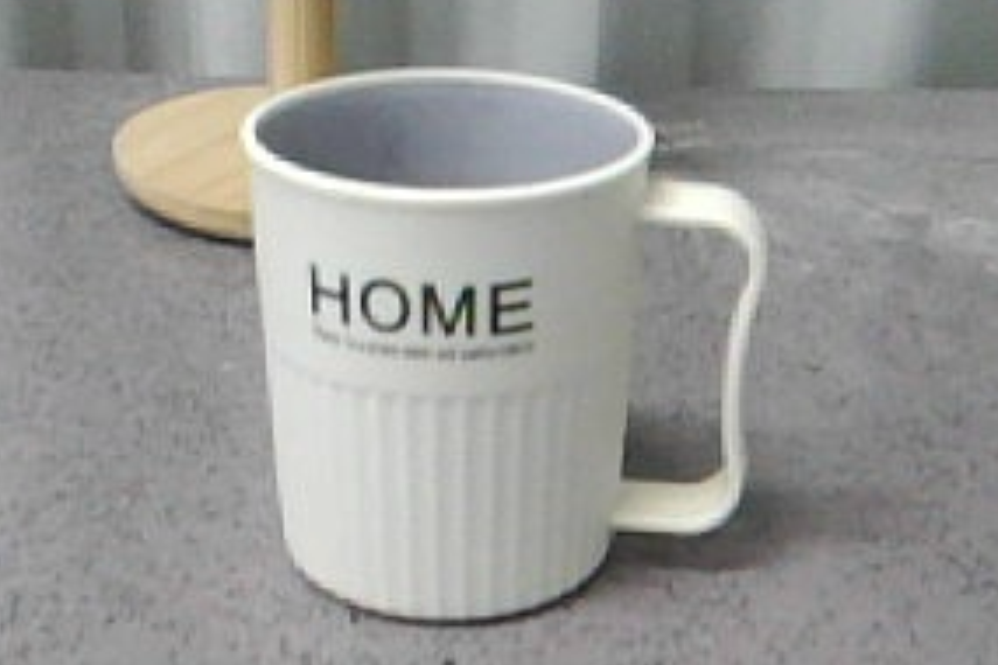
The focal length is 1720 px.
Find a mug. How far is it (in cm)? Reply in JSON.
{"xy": [442, 211], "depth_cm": 32.0}
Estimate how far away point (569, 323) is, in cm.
34.2
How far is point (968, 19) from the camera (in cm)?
75.2
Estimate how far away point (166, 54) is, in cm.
75.4
